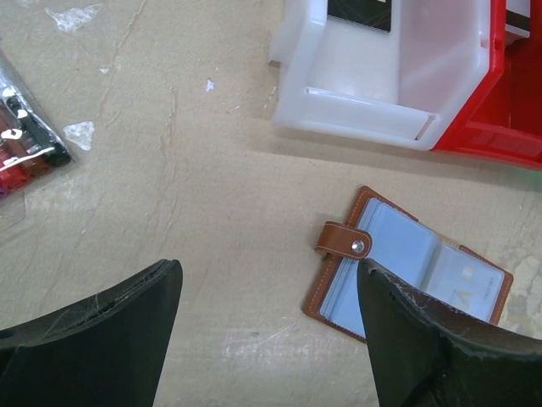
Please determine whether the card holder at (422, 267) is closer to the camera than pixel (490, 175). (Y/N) Y.
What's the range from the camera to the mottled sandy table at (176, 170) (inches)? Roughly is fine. ~9 in.
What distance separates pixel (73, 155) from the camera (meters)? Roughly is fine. ~0.21 m.
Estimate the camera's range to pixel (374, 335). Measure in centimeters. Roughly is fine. ~12 cm.
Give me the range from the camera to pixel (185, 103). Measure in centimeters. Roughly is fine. ~24 cm.
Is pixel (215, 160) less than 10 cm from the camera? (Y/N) N.
